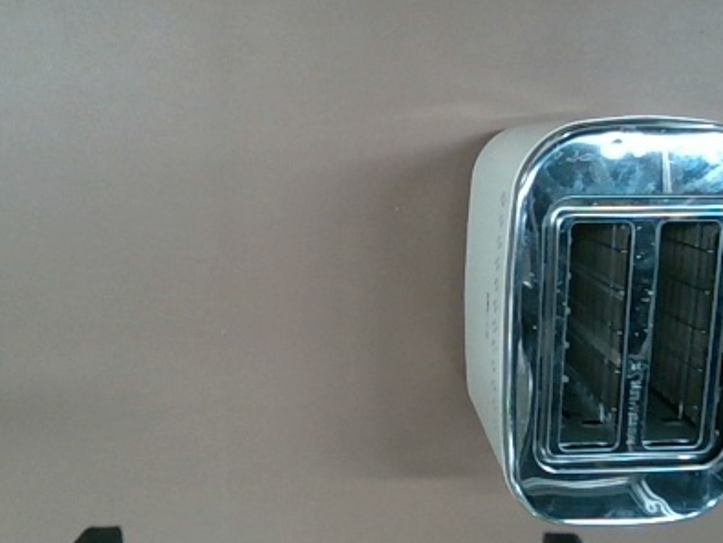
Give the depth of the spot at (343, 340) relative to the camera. 590 mm
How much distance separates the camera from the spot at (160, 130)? 557 mm
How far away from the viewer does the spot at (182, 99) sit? 553 mm
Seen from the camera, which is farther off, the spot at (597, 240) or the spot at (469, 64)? the spot at (469, 64)
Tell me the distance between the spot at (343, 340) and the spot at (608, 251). 245 mm
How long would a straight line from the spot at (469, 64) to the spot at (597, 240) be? 191 mm
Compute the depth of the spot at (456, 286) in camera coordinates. 583 mm
